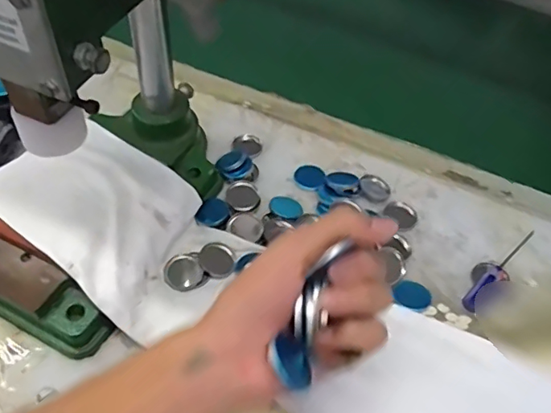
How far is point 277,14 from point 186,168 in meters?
0.400

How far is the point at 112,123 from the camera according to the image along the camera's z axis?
502mm

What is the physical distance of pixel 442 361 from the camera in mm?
376

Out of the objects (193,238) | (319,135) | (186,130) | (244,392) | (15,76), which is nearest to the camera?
(244,392)

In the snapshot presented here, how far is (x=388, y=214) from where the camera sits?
48.3 centimetres

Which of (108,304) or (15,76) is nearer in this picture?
(15,76)

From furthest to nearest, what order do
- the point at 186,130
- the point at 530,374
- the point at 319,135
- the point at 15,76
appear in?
the point at 319,135, the point at 186,130, the point at 530,374, the point at 15,76

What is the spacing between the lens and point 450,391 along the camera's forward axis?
1.186 ft

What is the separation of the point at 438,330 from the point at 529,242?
0.150 m

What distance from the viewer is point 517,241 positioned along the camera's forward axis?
0.471 m

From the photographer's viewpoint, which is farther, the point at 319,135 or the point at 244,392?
the point at 319,135

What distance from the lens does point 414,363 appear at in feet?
1.223

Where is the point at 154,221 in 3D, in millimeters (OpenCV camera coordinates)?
(-99, 12, 411)

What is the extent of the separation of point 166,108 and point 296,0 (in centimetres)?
73.8

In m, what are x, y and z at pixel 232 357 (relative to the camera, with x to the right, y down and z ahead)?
(-0.022, 0.075, 0.253)

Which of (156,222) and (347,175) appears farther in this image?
(347,175)

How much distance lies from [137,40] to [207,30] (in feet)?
0.443

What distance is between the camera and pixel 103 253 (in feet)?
1.266

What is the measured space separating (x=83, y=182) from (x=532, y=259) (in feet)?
1.297

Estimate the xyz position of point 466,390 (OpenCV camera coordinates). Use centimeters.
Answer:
(13.4, 12.9, 36.3)

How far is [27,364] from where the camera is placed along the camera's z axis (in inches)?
14.70

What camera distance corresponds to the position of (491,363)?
377 millimetres

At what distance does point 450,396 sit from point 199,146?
312 mm
